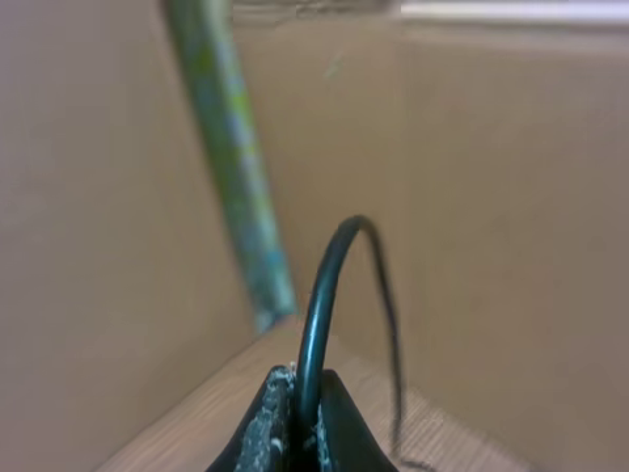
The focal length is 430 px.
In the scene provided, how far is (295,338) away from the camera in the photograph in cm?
63.8

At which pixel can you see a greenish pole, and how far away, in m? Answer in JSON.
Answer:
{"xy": [227, 157], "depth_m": 0.513}

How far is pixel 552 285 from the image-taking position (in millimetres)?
324

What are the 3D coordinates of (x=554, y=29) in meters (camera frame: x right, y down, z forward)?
(0.132, -0.113, 0.231)

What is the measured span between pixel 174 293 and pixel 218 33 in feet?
0.99

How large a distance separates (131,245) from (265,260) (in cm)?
20.3

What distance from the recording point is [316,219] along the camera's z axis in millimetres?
518

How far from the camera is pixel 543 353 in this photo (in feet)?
1.21

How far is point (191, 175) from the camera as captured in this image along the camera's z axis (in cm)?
48.6

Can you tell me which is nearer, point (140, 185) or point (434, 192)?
point (434, 192)

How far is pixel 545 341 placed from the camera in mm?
359

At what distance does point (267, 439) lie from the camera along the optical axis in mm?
62

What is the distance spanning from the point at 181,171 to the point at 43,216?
0.470 feet

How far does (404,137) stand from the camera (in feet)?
1.15

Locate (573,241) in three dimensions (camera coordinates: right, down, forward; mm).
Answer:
(178, 4, 292)

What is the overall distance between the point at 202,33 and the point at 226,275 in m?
0.29

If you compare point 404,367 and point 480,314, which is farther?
point 404,367

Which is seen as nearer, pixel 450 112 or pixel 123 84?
pixel 450 112
